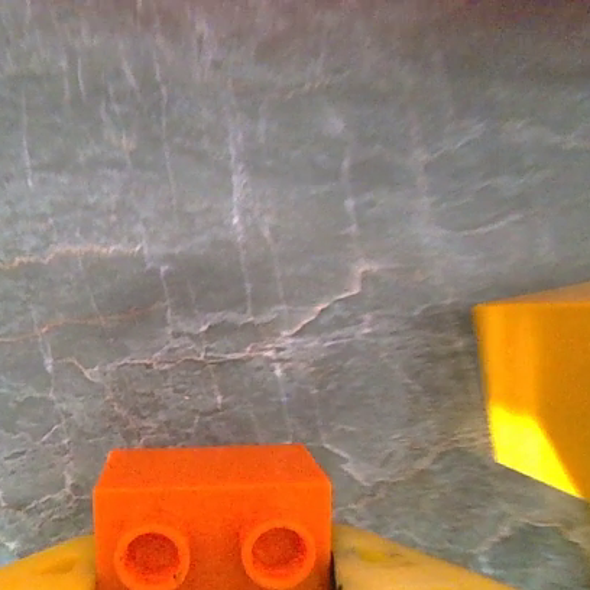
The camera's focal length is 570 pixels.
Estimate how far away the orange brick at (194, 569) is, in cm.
7.8
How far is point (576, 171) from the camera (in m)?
0.110
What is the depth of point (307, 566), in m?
0.073
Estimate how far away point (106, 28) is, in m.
0.101
